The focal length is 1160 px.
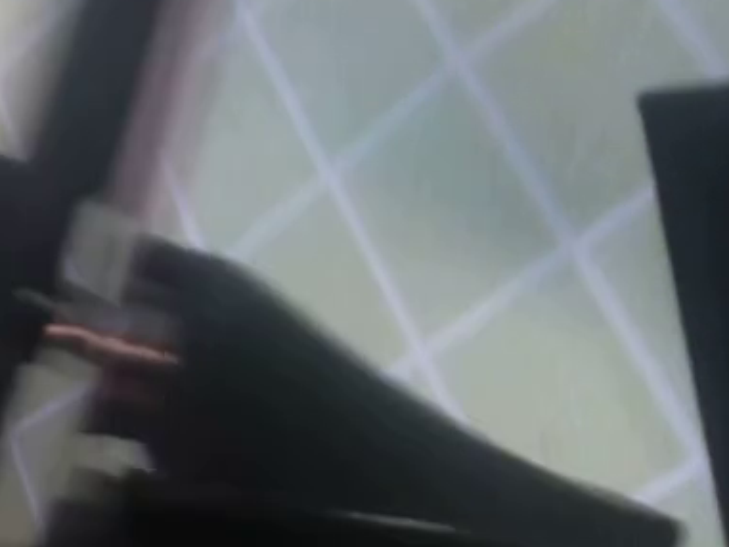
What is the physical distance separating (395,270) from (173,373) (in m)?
0.15

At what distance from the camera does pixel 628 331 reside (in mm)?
243

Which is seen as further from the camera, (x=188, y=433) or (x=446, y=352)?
(x=446, y=352)

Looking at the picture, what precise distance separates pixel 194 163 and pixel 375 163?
61 mm

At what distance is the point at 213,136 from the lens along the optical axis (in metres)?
0.32

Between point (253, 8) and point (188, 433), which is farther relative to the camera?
point (253, 8)

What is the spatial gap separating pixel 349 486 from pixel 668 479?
0.11m

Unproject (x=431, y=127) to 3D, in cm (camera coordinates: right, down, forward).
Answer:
(1.6, -3.5, 28.4)

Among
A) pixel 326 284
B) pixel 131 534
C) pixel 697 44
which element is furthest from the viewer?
pixel 326 284

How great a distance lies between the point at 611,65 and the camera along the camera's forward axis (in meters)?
0.26

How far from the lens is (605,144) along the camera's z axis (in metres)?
0.26

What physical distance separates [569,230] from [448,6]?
0.07m

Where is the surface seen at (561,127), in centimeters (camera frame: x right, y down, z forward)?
(4.4, -3.3, 26.3)

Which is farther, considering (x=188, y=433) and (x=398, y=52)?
(x=398, y=52)

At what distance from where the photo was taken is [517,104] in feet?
0.89

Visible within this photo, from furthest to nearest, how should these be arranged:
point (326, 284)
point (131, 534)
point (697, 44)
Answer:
1. point (326, 284)
2. point (697, 44)
3. point (131, 534)

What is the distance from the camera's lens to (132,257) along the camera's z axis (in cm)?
13.9

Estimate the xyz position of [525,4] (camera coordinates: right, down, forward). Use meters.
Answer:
(0.037, -0.062, 0.275)

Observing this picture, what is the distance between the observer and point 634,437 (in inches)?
9.26

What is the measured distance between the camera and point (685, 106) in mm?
241

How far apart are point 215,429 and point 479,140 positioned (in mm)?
156

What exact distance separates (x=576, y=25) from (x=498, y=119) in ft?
0.09

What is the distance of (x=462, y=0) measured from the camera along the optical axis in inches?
11.28
